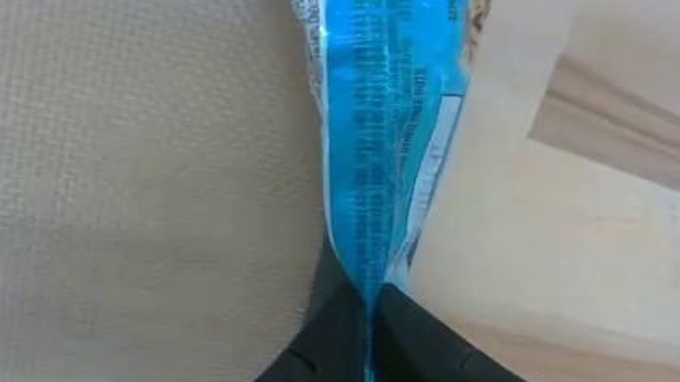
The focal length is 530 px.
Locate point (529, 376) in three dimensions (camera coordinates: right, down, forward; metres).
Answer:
(0.059, 0.058, 0.164)

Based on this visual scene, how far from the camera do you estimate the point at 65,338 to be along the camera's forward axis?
12.4 centimetres

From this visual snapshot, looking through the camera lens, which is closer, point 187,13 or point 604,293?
point 187,13

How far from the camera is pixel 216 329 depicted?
13.4 centimetres

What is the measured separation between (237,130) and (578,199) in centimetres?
9.7

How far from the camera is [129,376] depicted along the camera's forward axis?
13.0 cm

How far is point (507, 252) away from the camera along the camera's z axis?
15.1 cm

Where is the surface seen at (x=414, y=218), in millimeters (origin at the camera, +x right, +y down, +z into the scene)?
(14, 5, 103)

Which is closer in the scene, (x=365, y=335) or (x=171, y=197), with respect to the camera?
(x=365, y=335)

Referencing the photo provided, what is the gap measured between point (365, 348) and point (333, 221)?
24 mm

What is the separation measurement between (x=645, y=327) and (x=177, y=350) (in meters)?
0.14

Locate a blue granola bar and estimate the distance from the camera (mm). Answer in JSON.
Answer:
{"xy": [383, 129], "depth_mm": 95}

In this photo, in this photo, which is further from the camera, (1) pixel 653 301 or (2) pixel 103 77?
(1) pixel 653 301

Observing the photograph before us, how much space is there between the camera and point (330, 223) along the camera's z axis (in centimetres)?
9.8

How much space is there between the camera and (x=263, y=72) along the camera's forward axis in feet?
0.40

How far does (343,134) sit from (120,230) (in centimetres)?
6.2

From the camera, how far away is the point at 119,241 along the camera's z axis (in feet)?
0.40

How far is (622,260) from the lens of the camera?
0.16 meters
